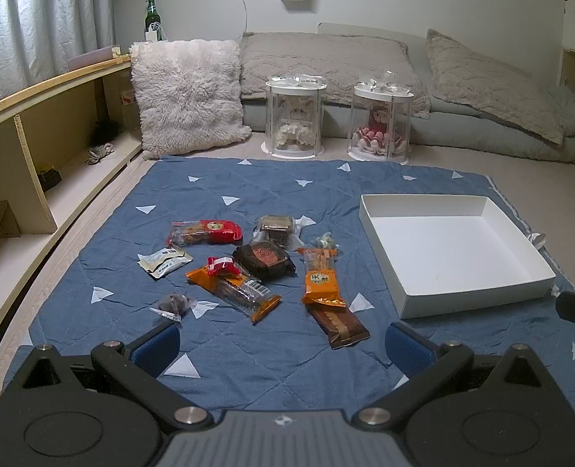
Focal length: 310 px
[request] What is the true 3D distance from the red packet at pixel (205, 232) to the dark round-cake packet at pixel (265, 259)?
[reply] 12.6 cm
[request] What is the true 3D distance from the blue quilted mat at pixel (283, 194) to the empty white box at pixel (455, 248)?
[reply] 38.5 cm
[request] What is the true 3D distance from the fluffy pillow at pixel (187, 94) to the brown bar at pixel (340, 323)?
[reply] 75.8 cm
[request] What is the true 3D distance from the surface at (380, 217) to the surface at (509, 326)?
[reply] 34.0 cm
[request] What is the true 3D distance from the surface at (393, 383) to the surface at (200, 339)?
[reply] 24.7 cm
